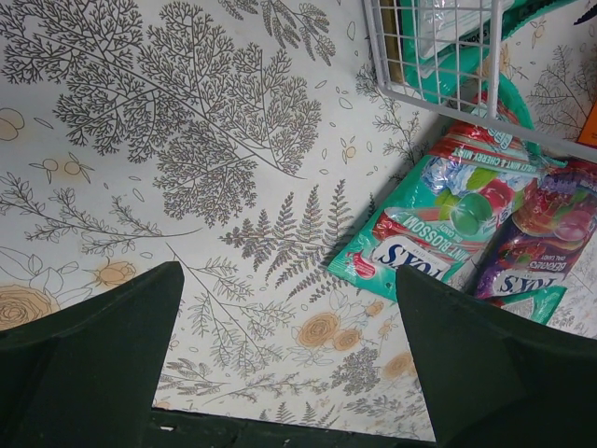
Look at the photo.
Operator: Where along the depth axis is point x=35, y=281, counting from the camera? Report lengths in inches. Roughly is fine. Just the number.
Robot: 8
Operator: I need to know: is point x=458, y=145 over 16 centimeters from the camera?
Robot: Yes
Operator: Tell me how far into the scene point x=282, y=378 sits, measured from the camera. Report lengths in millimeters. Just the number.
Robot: 329
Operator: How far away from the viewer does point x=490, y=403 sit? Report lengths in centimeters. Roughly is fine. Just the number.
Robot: 8
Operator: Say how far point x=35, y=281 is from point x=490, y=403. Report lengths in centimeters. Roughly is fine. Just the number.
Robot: 22
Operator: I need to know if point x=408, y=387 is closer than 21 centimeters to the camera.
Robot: No
